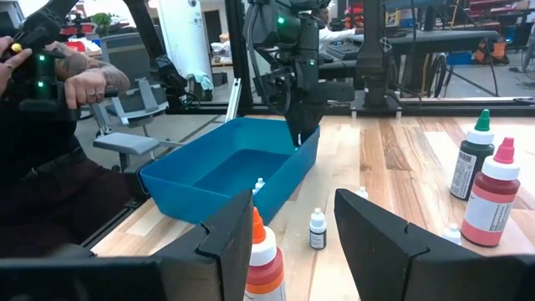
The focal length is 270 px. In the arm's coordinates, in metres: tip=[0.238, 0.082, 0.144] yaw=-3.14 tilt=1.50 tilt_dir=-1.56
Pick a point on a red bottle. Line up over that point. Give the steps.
Red bottle: at (496, 184)
Where the gripper would land: below the picture
Offset right in the picture ≈ 0.210 m
Offset up in the picture ≈ 0.135 m
Picture right, in the arm's axes = (cos(yaw), sin(yaw)) = (cos(-3.14), sin(-3.14)) = (-1.000, -0.002)
Picture up, in the arm's axes = (-sin(yaw), cos(yaw)) = (0.002, -1.000)
Move = offset right × picture right + offset up × picture up = 0.210 × (-1.000, -0.002) + 0.135 × (0.002, -1.000) = (-0.210, -0.135) m
Target = tip + move = (0.238, 0.082) + (-0.210, -0.135) = (0.028, -0.053) m
Length of the move = √((-0.210)² + (-0.135)²) = 0.250 m
Lined up already (within 0.02 m)? 0.250 ≥ 0.02, so no
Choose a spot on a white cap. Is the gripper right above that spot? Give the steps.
White cap: at (318, 222)
Where the gripper would land: below the picture
Offset right in the picture ≈ 0.041 m
Offset up in the picture ≈ 0.148 m
Picture right, in the arm's axes = (cos(yaw), sin(yaw)) = (cos(-3.14), sin(-3.14)) = (-1.000, -0.002)
Picture up, in the arm's axes = (-sin(yaw), cos(yaw)) = (0.002, -1.000)
Move = offset right × picture right + offset up × picture up = 0.041 × (-1.000, -0.002) + 0.148 × (0.002, -1.000) = (-0.041, -0.148) m
Target = tip + move = (0.238, 0.082) + (-0.041, -0.148) = (0.197, -0.066) m
Length of the move = √((-0.041)² + (-0.148)²) = 0.154 m
Lined up (within 0.02 m)? 0.154 ≥ 0.02, so no
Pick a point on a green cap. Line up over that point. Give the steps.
Green cap: at (483, 120)
Where the gripper would land: below the picture
Offset right in the picture ≈ 0.251 m
Offset up in the picture ≈ 0.225 m
Picture right, in the arm's axes = (cos(yaw), sin(yaw)) = (cos(-3.14), sin(-3.14)) = (-1.000, -0.002)
Picture up, in the arm's axes = (-sin(yaw), cos(yaw)) = (0.002, -1.000)
Move = offset right × picture right + offset up × picture up = 0.251 × (-1.000, -0.002) + 0.225 × (0.002, -1.000) = (-0.251, -0.226) m
Target = tip + move = (0.238, 0.082) + (-0.251, -0.226) = (-0.013, -0.144) m
Length of the move = √((-0.251)² + (-0.226)²) = 0.338 m
Lined up already (within 0.02 m)? 0.338 ≥ 0.02, so no
